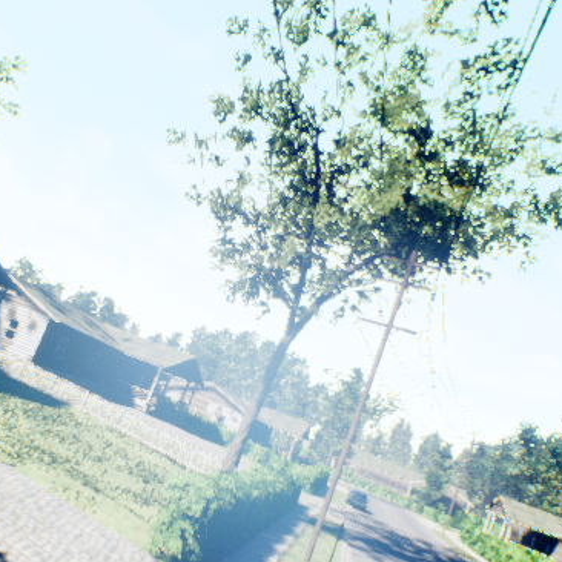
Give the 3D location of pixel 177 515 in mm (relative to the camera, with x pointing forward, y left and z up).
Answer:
(10855, 2475, -5611)

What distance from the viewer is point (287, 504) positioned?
25081 millimetres

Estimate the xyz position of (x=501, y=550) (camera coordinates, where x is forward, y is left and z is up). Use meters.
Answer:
(40.97, -18.60, -23.03)

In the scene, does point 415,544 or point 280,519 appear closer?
point 280,519

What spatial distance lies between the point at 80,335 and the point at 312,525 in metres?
23.5

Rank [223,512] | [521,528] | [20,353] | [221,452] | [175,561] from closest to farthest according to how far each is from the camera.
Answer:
[175,561] < [223,512] < [20,353] < [221,452] < [521,528]

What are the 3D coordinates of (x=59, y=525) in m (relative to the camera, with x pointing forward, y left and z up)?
(9.67, 4.88, -5.38)

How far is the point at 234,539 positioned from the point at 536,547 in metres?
60.8

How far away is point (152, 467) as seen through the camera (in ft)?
71.1

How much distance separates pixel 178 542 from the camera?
10.2m

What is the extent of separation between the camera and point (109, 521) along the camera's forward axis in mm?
11491

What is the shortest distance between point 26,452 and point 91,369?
2786 cm

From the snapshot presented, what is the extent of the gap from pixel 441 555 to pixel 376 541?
9.16 metres

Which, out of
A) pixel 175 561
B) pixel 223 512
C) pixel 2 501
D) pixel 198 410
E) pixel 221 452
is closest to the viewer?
pixel 2 501

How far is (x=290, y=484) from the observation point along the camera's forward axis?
24.1 meters

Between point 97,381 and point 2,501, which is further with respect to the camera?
point 97,381

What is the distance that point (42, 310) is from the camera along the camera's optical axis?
33.7m

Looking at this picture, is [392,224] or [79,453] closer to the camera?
[79,453]

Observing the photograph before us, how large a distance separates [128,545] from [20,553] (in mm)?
3232

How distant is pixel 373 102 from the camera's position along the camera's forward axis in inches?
796

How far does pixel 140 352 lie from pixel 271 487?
28.3m

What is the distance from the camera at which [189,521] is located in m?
10.5

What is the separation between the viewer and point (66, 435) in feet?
61.9
